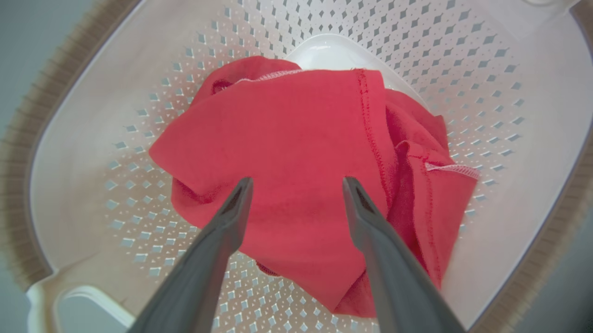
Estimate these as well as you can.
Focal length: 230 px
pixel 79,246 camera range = 4.5 inches
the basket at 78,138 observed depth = 4.8 inches
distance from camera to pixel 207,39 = 6.4 inches
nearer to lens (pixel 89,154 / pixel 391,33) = Pixel 89,154
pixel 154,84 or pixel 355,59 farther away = Pixel 355,59
